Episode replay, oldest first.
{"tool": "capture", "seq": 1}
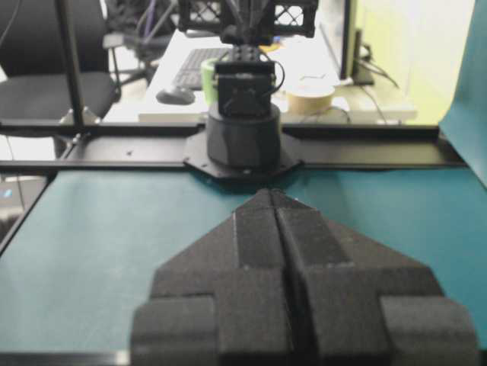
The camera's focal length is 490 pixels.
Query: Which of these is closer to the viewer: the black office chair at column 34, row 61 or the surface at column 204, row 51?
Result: The surface at column 204, row 51
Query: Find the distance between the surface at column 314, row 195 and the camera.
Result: 65.1cm
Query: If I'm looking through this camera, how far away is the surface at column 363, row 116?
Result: 99.7cm
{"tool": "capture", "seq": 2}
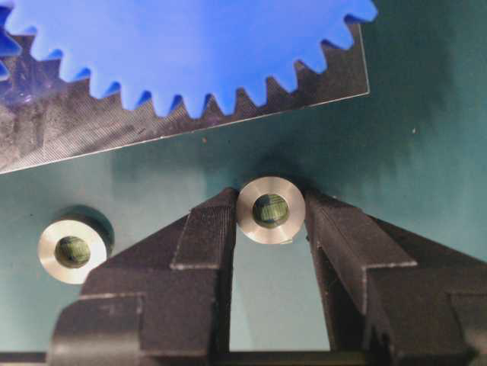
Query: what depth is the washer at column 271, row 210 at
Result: 17.1cm
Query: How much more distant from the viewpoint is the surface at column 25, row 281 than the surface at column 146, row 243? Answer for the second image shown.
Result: 7.5cm
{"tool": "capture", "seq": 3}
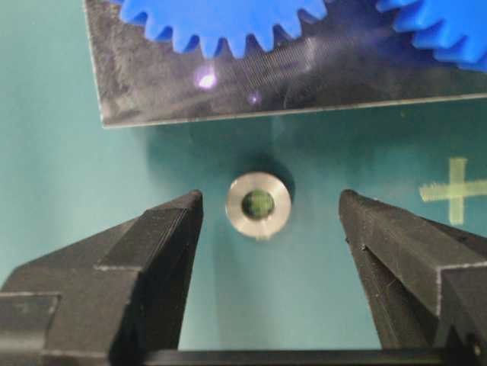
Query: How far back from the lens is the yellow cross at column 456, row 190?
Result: 18.0cm
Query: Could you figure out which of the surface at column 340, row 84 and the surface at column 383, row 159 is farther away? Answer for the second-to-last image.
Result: The surface at column 383, row 159
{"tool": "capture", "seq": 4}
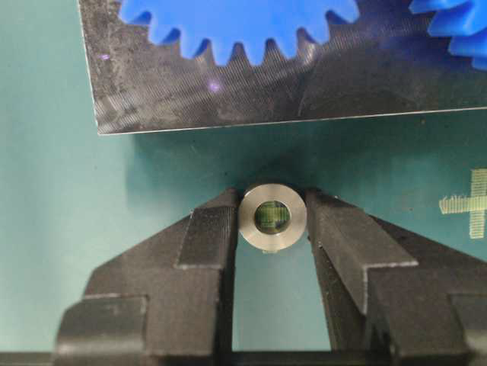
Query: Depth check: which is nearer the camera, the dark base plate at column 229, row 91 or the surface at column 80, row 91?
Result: The dark base plate at column 229, row 91
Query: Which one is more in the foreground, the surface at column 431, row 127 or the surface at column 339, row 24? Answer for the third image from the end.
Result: The surface at column 339, row 24
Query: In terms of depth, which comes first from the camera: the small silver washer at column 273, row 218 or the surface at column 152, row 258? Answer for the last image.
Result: The surface at column 152, row 258
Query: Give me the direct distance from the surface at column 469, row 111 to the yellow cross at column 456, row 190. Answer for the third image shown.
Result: 2.8cm
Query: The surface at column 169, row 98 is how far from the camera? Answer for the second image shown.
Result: 9.7cm
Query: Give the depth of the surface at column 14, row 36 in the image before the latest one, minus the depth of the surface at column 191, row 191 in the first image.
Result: -50.1cm
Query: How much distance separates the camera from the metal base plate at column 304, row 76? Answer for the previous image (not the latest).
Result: 14.8cm
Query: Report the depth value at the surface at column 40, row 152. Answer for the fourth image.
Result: 16.7cm
